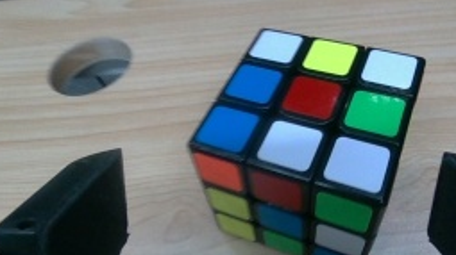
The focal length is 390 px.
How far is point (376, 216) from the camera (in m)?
0.099
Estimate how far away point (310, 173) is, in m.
0.101
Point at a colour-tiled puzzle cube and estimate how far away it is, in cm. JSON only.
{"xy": [295, 143], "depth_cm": 10.7}
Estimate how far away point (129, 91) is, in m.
0.210
